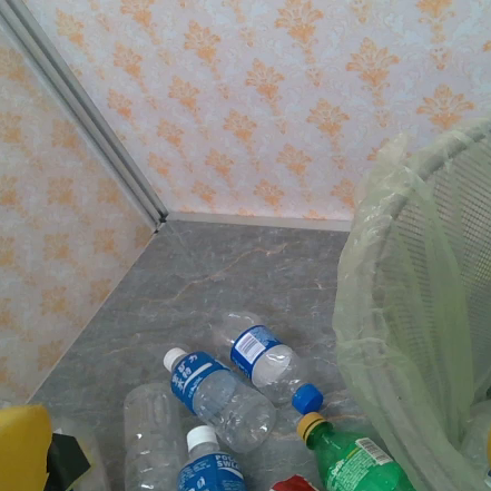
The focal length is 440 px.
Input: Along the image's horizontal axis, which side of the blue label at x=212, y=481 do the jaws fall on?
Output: right
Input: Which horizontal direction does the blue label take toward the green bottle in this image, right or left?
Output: right
